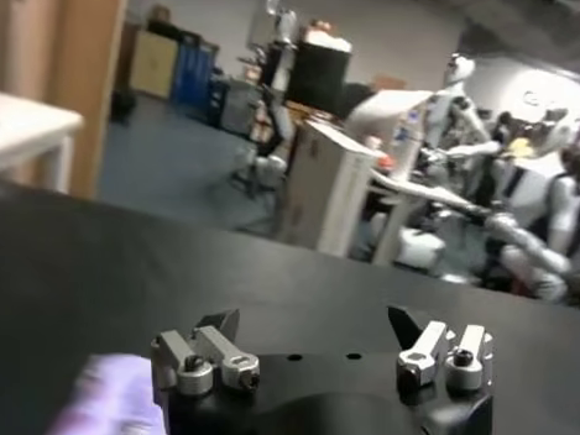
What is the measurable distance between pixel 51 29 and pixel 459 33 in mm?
6025

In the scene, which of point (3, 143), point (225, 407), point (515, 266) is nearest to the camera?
point (225, 407)

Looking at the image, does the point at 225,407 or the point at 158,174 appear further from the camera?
the point at 158,174

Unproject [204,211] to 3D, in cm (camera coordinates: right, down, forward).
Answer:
(-61.6, -4.0, 295.6)

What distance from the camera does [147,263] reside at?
474mm

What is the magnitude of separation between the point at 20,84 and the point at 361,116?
1986mm

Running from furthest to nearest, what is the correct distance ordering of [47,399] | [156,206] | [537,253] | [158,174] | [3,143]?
[158,174]
[156,206]
[537,253]
[3,143]
[47,399]

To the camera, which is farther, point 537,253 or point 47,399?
point 537,253

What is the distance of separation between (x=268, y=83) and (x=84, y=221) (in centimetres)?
268.6

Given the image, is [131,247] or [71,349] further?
[131,247]

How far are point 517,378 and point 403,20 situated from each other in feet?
22.154

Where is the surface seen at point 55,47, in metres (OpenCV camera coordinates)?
(-1.129, -0.816, 1.965)

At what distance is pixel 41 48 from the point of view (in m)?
1.828

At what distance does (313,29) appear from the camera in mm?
6350

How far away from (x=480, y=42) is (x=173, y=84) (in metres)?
5.017

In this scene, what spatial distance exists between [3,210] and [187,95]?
7056 millimetres

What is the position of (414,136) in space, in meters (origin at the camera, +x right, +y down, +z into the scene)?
(0.447, -0.289, 1.440)

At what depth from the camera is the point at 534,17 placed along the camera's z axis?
573.7 cm

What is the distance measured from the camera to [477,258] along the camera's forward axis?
364.5 cm

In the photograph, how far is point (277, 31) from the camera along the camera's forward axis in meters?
3.620

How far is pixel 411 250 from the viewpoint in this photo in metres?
2.907

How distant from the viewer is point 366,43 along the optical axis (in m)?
6.381

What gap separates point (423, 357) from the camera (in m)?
0.165
